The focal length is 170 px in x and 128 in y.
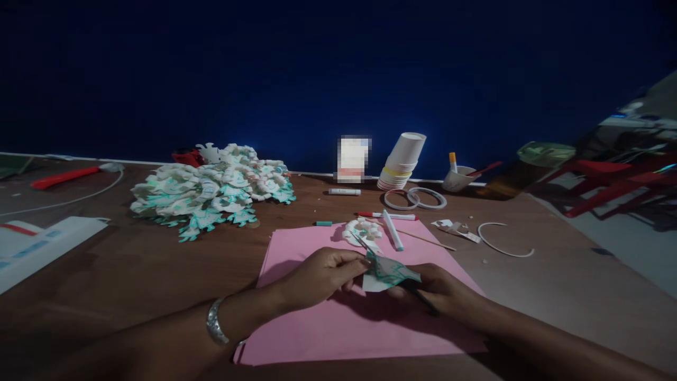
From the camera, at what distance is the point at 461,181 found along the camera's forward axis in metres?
0.439

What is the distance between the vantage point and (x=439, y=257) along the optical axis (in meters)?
0.300

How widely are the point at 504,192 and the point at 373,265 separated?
1.557 feet

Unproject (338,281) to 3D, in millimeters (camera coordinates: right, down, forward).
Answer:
(7, 131, 186)

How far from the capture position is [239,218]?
357mm

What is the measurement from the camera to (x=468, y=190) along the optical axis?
1.561ft

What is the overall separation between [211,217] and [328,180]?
301mm

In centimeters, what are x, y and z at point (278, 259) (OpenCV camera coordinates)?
(-9.0, 15.0, 28.4)

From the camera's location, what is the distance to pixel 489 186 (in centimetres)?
45.7

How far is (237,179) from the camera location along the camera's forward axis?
1.213 ft

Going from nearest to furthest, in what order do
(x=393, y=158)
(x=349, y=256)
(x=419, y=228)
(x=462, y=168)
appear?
(x=349, y=256) < (x=419, y=228) < (x=393, y=158) < (x=462, y=168)

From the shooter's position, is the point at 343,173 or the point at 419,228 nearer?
the point at 419,228

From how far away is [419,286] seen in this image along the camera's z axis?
0.202 meters

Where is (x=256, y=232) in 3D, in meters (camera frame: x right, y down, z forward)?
(-0.150, 0.105, 0.335)

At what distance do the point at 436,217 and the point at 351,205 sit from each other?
19.5 centimetres

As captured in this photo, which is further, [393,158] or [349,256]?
[393,158]

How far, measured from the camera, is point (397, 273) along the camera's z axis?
0.205 meters

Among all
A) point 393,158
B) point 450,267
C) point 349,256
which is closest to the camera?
point 349,256

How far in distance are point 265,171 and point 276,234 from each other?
0.743 feet

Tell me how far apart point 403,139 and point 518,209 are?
0.378m

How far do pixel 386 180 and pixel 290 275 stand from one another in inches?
13.96

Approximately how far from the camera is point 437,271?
0.208 m
